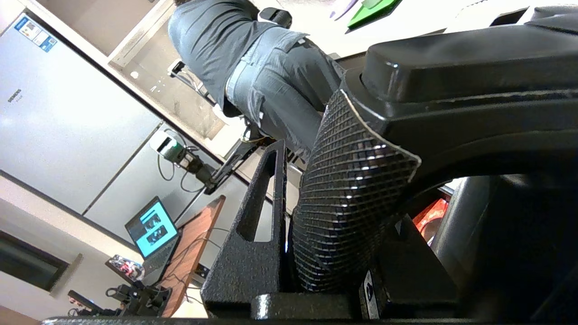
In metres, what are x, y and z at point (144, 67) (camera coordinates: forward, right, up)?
(1.608, -0.810, 0.557)

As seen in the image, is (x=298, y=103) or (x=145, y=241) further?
(x=145, y=241)

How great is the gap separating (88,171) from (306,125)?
43.64 inches

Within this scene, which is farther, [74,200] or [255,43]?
[74,200]

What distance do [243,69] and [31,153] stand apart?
43.33 inches

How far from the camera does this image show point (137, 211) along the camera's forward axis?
4.830ft

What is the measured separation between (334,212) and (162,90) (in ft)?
5.993

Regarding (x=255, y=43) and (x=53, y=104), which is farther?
(x=53, y=104)

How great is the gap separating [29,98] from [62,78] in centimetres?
15.9

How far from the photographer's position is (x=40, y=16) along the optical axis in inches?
46.33

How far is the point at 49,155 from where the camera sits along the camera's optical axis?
1.300 metres

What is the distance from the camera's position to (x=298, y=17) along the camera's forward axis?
1510 mm

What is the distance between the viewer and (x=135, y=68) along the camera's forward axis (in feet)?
5.219

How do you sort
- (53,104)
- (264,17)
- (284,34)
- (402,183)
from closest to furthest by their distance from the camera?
(402,183) < (284,34) < (264,17) < (53,104)

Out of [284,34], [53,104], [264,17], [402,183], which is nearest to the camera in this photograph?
[402,183]

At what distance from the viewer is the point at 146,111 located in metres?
1.373

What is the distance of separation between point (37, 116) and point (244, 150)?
35.71 inches

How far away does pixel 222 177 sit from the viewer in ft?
4.366

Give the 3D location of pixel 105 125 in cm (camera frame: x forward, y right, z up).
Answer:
(133.6, -85.2, 19.9)

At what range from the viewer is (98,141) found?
52.83 inches

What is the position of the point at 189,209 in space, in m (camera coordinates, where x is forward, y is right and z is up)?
(1.496, -0.516, -0.209)

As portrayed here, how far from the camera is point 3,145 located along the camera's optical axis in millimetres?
1246

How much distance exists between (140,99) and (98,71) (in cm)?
20.1
